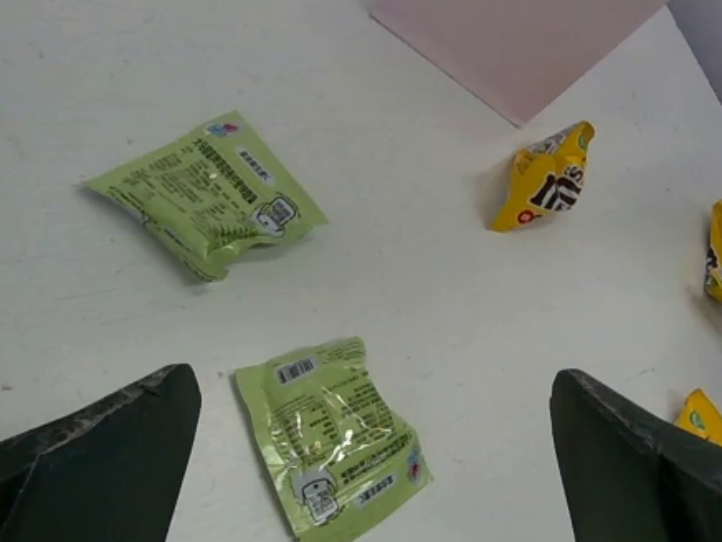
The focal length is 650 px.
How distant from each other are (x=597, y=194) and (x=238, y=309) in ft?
1.13

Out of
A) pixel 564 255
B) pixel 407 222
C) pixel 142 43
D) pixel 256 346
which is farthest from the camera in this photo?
pixel 564 255

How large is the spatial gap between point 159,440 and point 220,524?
0.20 m

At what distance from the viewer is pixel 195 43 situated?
41.4cm

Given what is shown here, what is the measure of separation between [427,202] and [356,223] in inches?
2.49

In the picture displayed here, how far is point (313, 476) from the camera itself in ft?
1.06

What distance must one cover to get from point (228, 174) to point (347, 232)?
81 millimetres

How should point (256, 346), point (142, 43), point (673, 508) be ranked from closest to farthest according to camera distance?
point (673, 508) → point (256, 346) → point (142, 43)

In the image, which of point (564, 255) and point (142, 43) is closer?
point (142, 43)

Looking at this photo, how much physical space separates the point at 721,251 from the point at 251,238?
17.38 inches

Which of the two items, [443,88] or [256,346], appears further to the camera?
[443,88]

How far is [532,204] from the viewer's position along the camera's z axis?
0.46 metres

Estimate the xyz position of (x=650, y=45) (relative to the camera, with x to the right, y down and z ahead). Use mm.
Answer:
(317, -247, 706)

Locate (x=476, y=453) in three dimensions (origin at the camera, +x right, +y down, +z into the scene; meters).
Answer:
(0.071, 0.111, 0.386)

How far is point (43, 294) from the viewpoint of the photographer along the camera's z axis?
31.1cm

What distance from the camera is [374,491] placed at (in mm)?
336

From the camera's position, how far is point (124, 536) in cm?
11.2

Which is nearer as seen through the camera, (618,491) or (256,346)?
(618,491)

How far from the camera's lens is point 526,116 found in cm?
52.4

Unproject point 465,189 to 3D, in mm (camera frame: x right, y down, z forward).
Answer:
(76, -59, 475)

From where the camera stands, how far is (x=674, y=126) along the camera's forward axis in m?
0.66

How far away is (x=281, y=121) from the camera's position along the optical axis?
1.380 ft

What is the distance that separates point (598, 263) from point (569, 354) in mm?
97
